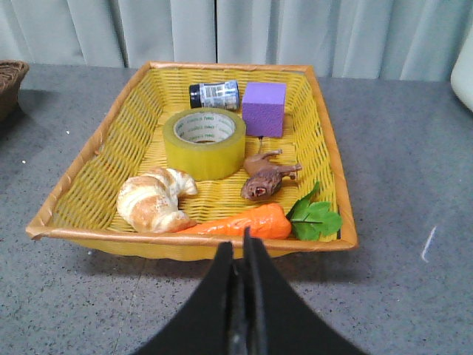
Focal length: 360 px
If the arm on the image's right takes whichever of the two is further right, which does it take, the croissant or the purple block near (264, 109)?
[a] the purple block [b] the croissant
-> a
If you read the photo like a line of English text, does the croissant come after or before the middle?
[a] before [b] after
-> a
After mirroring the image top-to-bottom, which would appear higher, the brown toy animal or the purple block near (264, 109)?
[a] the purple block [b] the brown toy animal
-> b
